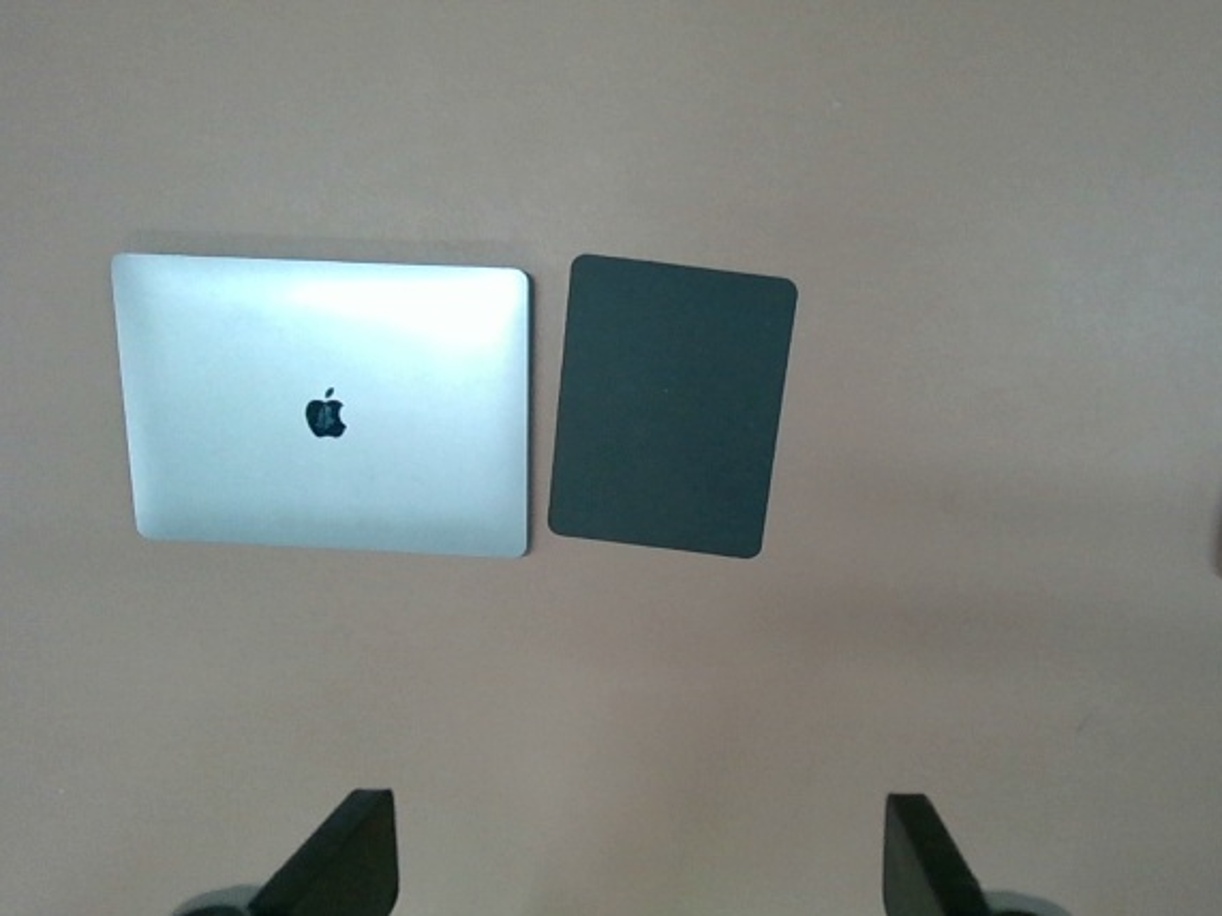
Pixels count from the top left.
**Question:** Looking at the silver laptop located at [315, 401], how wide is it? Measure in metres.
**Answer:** It's about 0.209m across.

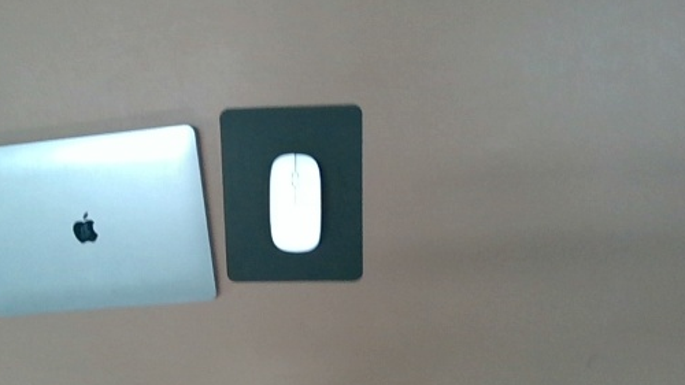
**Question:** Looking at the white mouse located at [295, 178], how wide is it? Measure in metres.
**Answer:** It's about 0.058m across.

